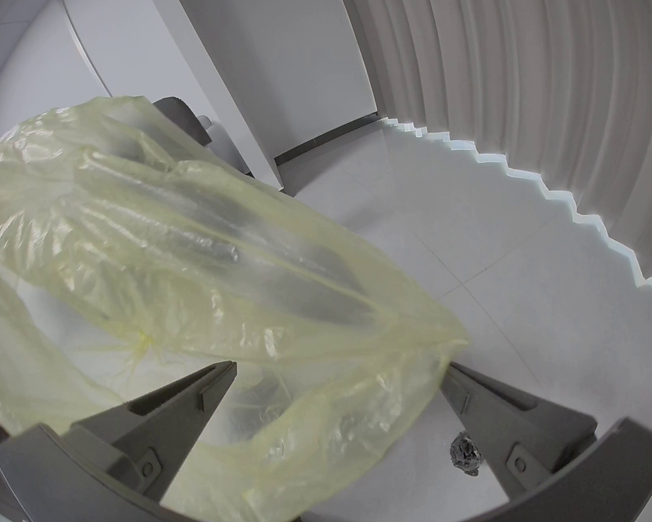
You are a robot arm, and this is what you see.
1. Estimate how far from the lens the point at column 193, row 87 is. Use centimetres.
116.8 centimetres
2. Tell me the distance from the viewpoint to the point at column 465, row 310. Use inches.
22.2 inches
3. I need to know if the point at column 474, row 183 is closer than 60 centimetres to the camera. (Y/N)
N
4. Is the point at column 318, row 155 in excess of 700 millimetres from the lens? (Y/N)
Y
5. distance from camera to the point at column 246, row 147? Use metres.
1.089 metres
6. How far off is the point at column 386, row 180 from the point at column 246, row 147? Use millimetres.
825 millimetres
